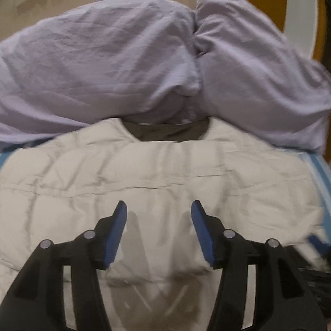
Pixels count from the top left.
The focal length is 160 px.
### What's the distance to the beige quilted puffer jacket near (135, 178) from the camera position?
16.6 cm.

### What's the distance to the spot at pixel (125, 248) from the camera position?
12.4 cm.

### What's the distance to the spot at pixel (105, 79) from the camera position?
24.4 cm.

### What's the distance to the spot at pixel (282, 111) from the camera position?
27.4 cm.

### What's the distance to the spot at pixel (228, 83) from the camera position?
26.5 cm.

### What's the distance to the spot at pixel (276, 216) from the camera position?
15.5 cm.

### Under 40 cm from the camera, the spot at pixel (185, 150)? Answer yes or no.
Yes.

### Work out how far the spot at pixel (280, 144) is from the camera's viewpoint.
33.7 cm.

